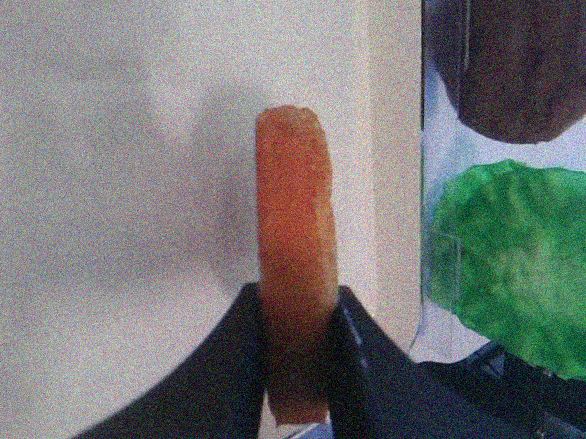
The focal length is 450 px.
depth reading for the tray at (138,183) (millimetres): 165
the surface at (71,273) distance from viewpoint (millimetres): 159
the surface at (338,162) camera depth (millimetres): 213
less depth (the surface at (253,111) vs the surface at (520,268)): surface at (253,111)
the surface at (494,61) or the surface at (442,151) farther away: surface at (442,151)
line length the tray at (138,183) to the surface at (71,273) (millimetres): 39
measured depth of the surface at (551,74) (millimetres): 170
